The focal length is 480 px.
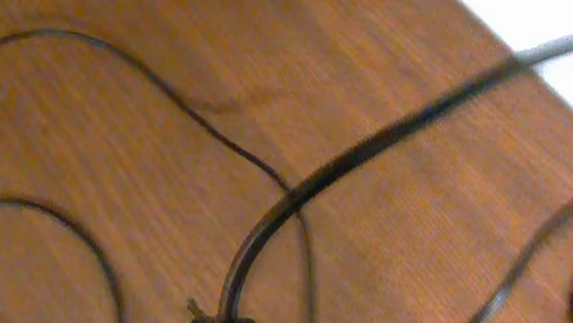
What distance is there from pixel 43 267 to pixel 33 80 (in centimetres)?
11.2

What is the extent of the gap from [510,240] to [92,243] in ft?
0.738

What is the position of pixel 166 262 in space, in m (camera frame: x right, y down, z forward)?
(-0.064, 0.054, 0.251)

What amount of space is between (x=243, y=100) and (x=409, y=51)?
10.5 centimetres

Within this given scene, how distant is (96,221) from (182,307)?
0.219 ft

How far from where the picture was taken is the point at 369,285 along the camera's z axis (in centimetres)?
25.7

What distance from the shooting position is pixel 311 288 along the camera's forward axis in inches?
9.98

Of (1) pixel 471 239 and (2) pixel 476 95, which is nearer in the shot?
(1) pixel 471 239

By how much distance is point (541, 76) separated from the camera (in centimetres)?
30.2

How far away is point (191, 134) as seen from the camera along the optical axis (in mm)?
273

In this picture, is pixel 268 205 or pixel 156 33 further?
pixel 156 33

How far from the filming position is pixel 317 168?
273 mm

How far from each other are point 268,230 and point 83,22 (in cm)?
17.2

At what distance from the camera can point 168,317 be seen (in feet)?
0.796

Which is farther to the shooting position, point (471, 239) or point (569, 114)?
point (569, 114)

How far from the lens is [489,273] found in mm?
264

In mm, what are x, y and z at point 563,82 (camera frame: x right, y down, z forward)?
(158, -46, 296)

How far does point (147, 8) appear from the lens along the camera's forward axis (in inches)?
11.62

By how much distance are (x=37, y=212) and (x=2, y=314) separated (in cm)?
5.6

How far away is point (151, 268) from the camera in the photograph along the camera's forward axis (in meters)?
0.249

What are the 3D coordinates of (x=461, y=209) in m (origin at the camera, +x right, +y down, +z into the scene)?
(0.094, 0.026, 0.273)
